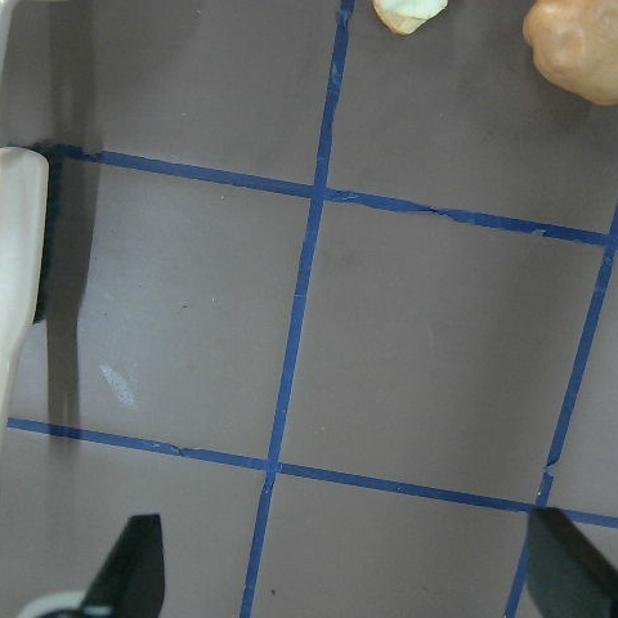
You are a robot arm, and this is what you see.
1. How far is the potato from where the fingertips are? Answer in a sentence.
The fingertips are 0.384 meters from the potato.
